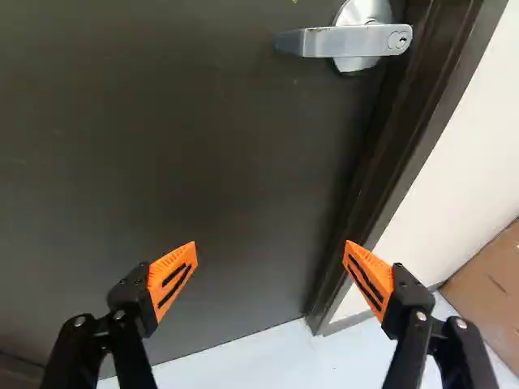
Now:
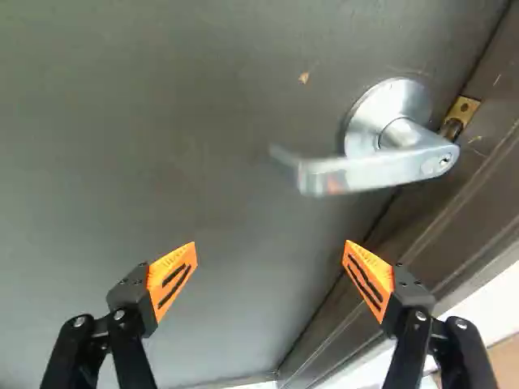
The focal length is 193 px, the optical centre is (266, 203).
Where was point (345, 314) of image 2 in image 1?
[349, 214]
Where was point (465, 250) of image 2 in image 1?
[419, 109]
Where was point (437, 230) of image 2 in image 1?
[400, 106]
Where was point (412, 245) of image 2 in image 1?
[386, 126]
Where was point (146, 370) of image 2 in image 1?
on the gripper
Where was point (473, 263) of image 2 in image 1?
[425, 116]
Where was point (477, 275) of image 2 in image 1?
[430, 124]
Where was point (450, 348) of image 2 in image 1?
on the gripper
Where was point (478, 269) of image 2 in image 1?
[430, 118]
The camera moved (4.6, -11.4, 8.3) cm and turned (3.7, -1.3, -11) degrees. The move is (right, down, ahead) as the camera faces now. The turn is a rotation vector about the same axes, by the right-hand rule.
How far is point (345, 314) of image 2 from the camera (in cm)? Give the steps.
Match in image 1: (349, 214)
Lens distortion: small
Without the rotation = (349, 214) rotated by (-3.7, 1.3, 11) degrees = (350, 243)
Disparity in y = 243 − 314 = -71 px
Pixels from centre = 243 − 203 = 40 px
Depth = (focal length × move down − pixels from centre × move ahead) / disparity = (193 × (-11.4) − 40 × 8.3) / (-71) = (-2200.2 − 332) / (-71) = -2532.2 / (-71) = 35.7 cm
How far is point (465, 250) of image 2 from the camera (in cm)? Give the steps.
Match in image 1: (419, 109)
Lens distortion: too large to triangulate
Depth by eye ≈ 18.0 cm
